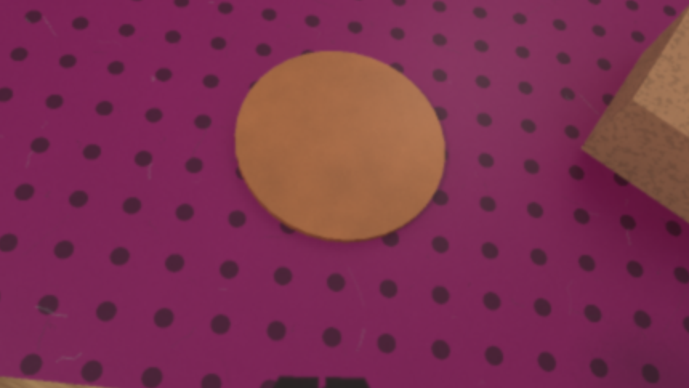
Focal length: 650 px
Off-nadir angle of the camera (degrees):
25°
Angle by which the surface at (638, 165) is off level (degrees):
90°
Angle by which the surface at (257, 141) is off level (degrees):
0°
